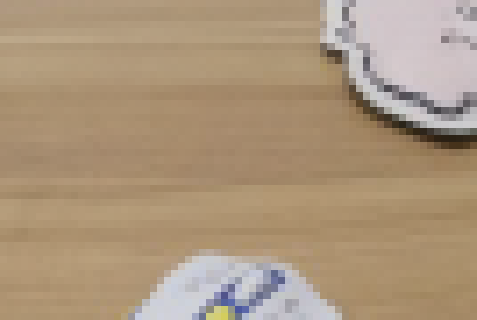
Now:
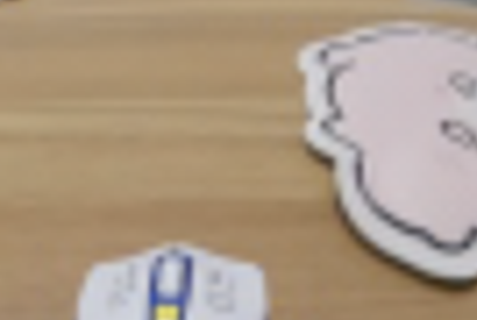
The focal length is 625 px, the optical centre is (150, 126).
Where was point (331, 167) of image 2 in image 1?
[342, 59]
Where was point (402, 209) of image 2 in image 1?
[402, 83]
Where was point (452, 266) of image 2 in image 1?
[447, 124]
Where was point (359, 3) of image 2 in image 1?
out of view
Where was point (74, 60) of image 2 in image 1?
out of view
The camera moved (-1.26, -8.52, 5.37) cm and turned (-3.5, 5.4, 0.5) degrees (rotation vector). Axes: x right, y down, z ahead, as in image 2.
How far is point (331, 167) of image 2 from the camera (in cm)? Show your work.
In image 1: (342, 59)
Lens distortion: too large to triangulate
Depth ≈ 33.0 cm
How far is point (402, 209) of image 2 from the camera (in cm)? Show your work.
In image 1: (402, 83)
Lens distortion: too large to triangulate
Depth ≈ 28.1 cm
